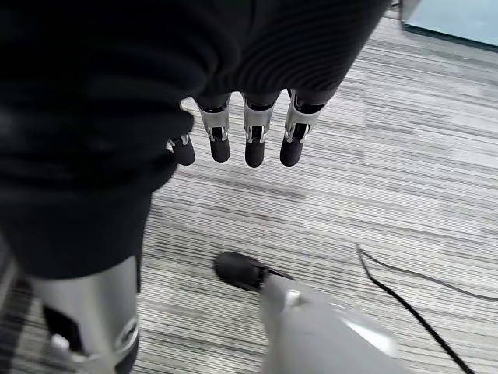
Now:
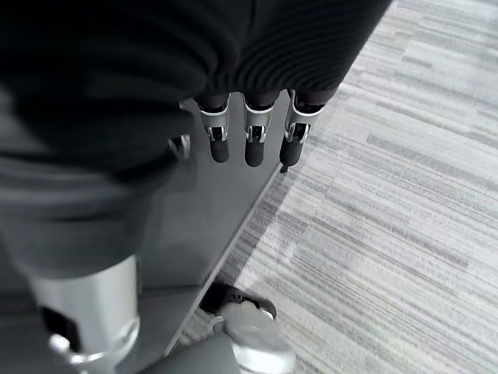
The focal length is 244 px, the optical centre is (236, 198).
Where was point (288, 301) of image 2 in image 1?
[160, 289]
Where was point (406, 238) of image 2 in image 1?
[253, 190]
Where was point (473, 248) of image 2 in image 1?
[308, 181]
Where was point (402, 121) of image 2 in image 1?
hidden
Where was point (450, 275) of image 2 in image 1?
[294, 210]
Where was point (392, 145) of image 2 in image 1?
hidden
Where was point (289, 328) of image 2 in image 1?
[167, 315]
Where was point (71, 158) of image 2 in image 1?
on the gripper
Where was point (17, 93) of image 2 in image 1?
on the gripper
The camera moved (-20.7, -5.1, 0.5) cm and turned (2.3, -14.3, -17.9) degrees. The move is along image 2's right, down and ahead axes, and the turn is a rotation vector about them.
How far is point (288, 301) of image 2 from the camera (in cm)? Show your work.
Same point in image 1: (160, 289)
Lens distortion: small
Corrected for the turn = (160, 289) rotated by (-2.3, 14.3, 17.9) degrees = (197, 277)
Disparity in x = 197 - 288 = -91 px
Pixels from centre = 197 - 236 = -39 px
Depth = (focal length × move right - pixels from centre × move ahead) / disparity = (244 × (-20.7) - (-39) × 0.5) / (-91) = (-5050.8 - (-19.5)) / (-91) = -5031.3 / (-91) = 55.3 cm
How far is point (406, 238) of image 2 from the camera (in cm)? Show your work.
Same point in image 1: (253, 190)
Lens distortion: small
Corrected for the turn = (253, 190) rotated by (-2.3, 14.3, 17.9) degrees = (316, 215)
Disparity in x = 316 - 406 = -90 px
Pixels from centre = 316 - 236 = 80 px
Depth = (focal length × move right - pixels from centre × move ahead) / disparity = (244 × (-20.7) - 80 × 0.5) / (-90) = (-5050.8 - 40) / (-90) = -5090.8 / (-90) = 56.6 cm
